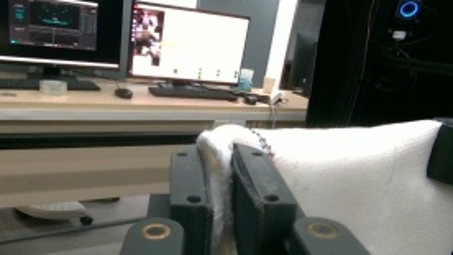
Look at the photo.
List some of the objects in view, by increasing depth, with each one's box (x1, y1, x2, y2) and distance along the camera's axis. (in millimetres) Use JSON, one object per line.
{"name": "tape roll", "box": [39, 81, 67, 95], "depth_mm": 1375}
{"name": "black keyboard", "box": [148, 87, 238, 100], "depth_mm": 1701}
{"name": "computer monitor", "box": [128, 0, 249, 86], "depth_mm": 1766}
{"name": "cup", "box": [238, 69, 254, 92], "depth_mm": 2096}
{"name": "computer monitor", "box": [291, 33, 318, 97], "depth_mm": 2403}

